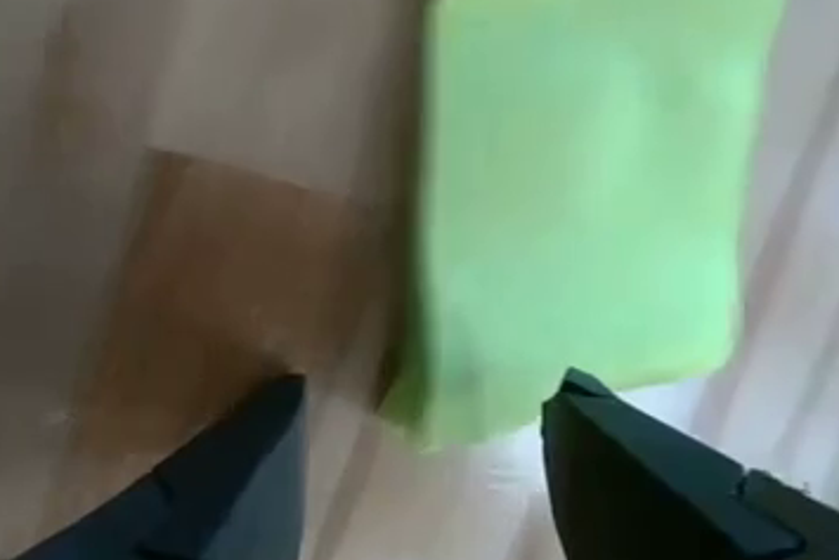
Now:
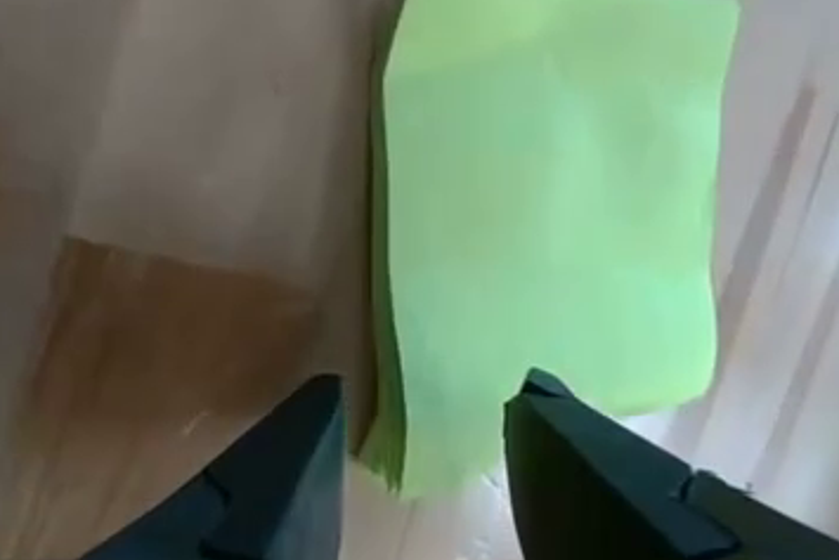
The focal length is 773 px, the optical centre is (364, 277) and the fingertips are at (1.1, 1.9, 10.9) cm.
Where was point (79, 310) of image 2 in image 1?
[158, 222]
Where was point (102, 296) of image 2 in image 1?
[180, 207]
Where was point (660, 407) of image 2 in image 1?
[683, 377]
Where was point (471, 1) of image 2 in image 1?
out of view
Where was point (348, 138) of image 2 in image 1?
[404, 66]
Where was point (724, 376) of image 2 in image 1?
[756, 342]
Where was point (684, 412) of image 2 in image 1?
[711, 384]
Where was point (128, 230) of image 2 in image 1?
[201, 145]
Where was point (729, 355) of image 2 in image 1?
[762, 319]
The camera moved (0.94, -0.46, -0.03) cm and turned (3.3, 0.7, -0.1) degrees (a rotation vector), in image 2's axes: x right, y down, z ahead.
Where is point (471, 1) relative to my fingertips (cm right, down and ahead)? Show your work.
Match in image 1: out of view, so can't triangulate
Depth by eye: about 10.7 cm
Right of the camera = (x - centre x) * depth / focal length = (471 - 364) * 10.7 / 773 = 1.5 cm
Down from the camera = (y - centre y) * depth / focal length = (1 - 277) * 10.7 / 773 = -3.8 cm
From the fingertips = (right, down, depth) - fingertips = (1.5, -3.8, 10.7) - (1.1, 1.9, 10.9) = (0.4, -5.7, -0.2) cm
Would closing now pinch that exact spot? no
